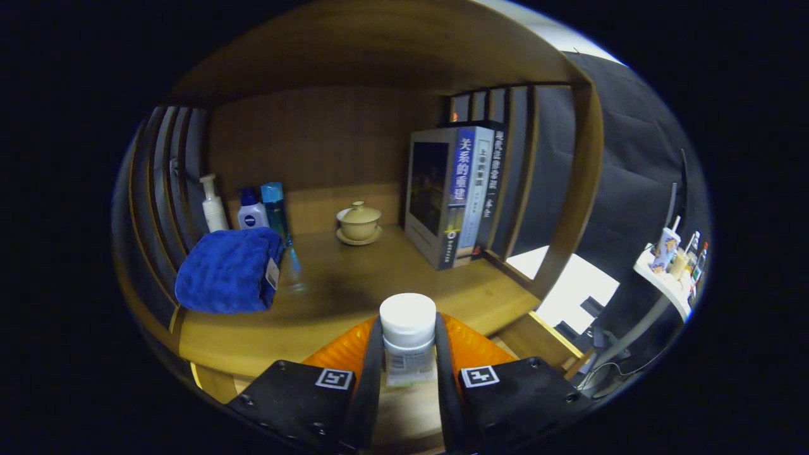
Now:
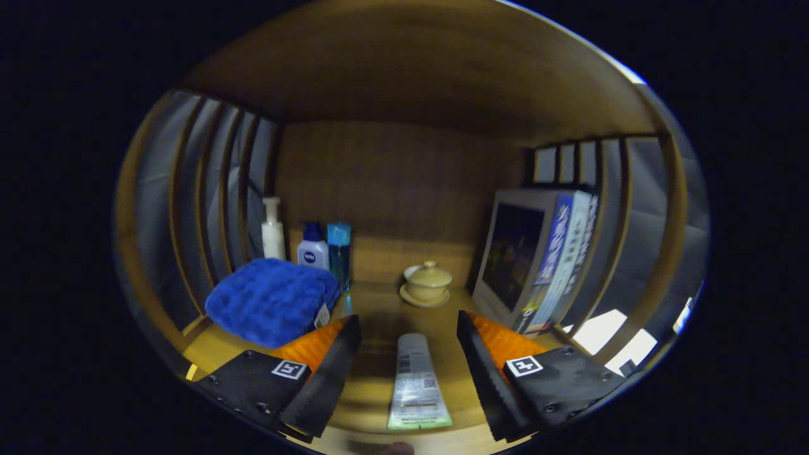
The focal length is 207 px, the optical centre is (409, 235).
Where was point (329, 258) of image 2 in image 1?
[267, 216]
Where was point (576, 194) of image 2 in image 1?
[478, 128]
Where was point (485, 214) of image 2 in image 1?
[404, 156]
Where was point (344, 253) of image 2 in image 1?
[280, 208]
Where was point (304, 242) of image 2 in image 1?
[242, 208]
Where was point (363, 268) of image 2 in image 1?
[300, 220]
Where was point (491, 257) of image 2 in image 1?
[413, 191]
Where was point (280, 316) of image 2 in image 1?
[235, 278]
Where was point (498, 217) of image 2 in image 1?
[414, 155]
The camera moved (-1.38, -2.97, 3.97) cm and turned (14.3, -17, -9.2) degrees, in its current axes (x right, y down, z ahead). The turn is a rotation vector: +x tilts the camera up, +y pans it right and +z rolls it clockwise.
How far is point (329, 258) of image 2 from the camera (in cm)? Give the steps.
Match in image 1: (267, 216)
Lens distortion: too large to triangulate
Depth: about 35.1 cm
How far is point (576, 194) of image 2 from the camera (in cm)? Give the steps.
Match in image 1: (478, 128)
Lens distortion: too large to triangulate
Depth: about 17.8 cm
